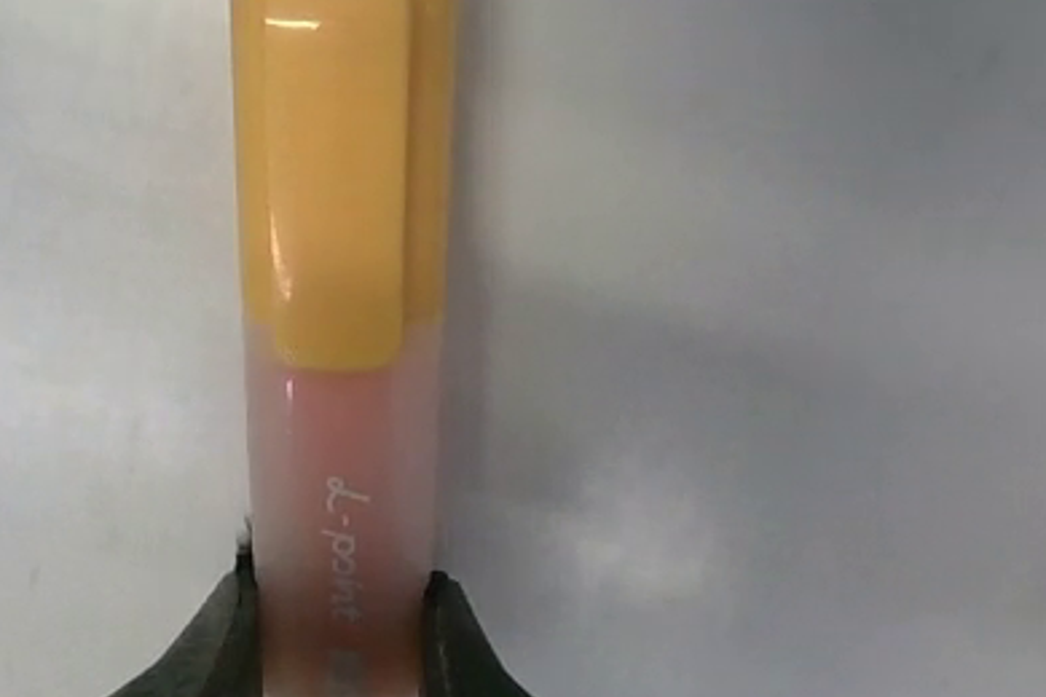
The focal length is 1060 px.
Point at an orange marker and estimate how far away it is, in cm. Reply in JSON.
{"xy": [341, 6], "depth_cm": 10.1}
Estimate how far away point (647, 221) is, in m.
0.13
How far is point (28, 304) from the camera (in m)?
0.14
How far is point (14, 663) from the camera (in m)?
0.16
